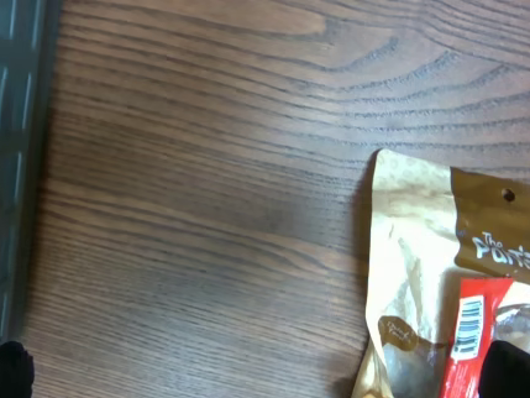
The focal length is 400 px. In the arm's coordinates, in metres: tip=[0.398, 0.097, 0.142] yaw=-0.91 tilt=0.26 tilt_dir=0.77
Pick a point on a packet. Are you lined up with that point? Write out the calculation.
Packet: at (466, 224)
Where the gripper would land: (253, 230)
Gap right in the picture ≈ 0.113 m
Gap up in the picture ≈ 0.011 m
Picture right, in the arm's axes = (cos(yaw), sin(yaw)) = (cos(-0.91), sin(-0.91)) = (0.614, -0.790)
Picture up, in the arm's axes = (-sin(yaw), cos(yaw)) = (0.790, 0.614)
Move = gap right · picture right + gap up · picture up = 0.113 · (0.614, -0.790) + 0.011 · (0.790, 0.614) = (0.078, -0.083) m
New position = tip + move = (0.398, 0.097) + (0.078, -0.083) = (0.476, 0.014) m
Distance to move = √(0.078² + (-0.083)²) = 0.114 m
Lined up (within 0.02 m)? 0.114 ≥ 0.02, so no
